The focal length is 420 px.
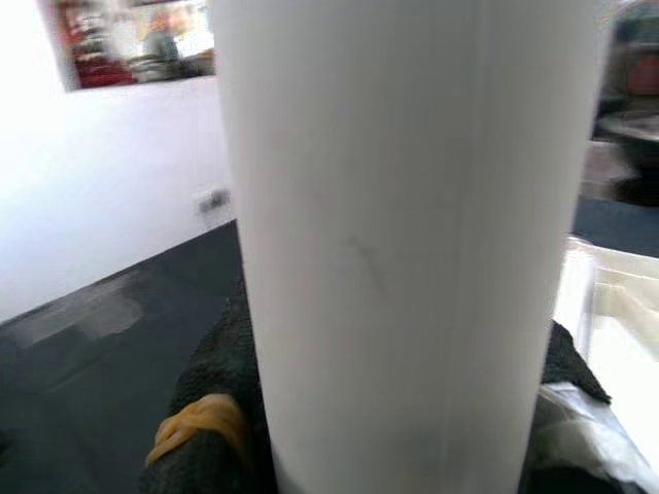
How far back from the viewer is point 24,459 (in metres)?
0.31

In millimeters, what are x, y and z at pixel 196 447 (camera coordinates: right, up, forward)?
(-20, -31, 62)

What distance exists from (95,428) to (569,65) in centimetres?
39.8

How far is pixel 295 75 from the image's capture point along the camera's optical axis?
0.159ft

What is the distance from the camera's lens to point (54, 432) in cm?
33.1

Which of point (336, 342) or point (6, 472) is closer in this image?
point (336, 342)

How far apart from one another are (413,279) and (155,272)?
0.57 meters

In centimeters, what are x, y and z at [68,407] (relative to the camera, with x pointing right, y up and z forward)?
(-22.5, -14.2, 35.4)

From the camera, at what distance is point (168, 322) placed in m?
0.46

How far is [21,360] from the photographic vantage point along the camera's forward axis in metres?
0.41

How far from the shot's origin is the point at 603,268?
0.45 metres

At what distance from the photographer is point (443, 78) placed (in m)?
0.04

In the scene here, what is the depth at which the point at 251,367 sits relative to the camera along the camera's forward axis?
6.7cm

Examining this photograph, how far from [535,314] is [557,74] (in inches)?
1.23

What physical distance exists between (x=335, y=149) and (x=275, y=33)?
0.048 ft

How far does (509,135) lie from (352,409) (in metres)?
0.04

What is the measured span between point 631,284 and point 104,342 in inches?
21.28

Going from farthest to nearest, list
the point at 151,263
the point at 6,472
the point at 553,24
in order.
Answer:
the point at 151,263 > the point at 6,472 > the point at 553,24

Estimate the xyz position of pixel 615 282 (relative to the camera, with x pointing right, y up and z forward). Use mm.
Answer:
(287, -44, 430)

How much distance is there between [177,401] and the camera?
2.61 inches

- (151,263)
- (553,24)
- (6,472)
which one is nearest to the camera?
(553,24)

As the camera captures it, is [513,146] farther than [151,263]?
No
